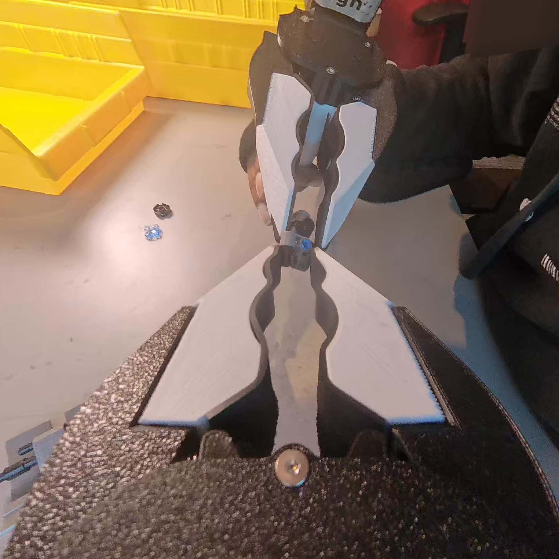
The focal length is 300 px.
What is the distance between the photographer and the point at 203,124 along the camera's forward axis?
1.343 feet

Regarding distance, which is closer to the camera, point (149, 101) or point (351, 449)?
point (351, 449)

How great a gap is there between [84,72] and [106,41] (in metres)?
0.06

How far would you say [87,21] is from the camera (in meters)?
0.36

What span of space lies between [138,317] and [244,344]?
0.624ft

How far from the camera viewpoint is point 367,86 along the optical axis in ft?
0.60

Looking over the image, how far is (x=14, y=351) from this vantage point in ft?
0.75

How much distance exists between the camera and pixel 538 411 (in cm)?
18.6

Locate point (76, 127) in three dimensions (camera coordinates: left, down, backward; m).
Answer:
(0.196, -0.148, -0.305)

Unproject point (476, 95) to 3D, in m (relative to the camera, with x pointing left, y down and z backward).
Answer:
(-0.203, -0.189, -0.289)

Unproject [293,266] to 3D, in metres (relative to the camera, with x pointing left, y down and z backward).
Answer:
(-0.008, -0.007, -0.145)

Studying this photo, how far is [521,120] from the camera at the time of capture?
26.9 cm

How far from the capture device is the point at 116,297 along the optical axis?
0.26m

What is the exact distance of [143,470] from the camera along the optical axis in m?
0.06

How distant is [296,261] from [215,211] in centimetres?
19.6

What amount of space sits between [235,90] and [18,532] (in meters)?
0.47

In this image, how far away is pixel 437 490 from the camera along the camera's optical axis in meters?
0.05

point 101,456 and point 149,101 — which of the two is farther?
point 149,101

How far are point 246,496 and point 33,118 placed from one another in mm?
531

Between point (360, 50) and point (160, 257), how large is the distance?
0.737ft
